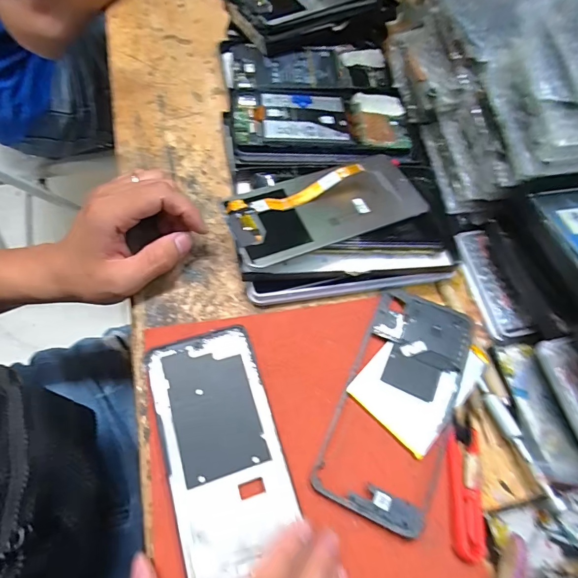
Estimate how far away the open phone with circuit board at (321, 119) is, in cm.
35.2
